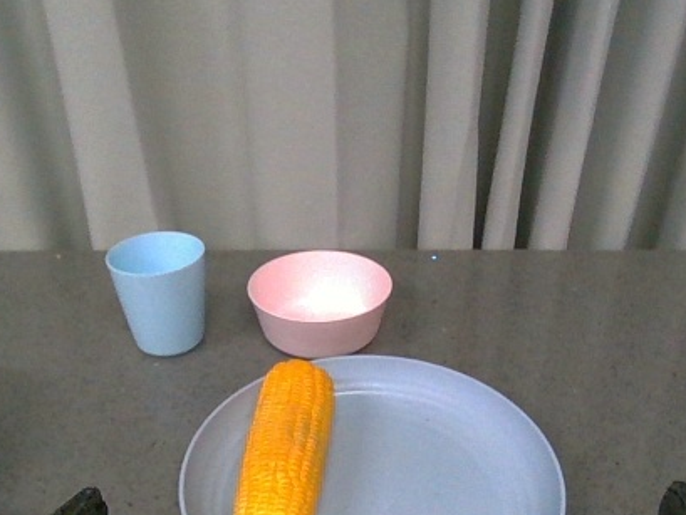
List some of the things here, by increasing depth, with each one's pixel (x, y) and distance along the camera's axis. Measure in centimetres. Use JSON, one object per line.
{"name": "light blue cup", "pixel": [158, 277], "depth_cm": 49.9}
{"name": "pink bowl", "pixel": [319, 302], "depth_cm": 60.3}

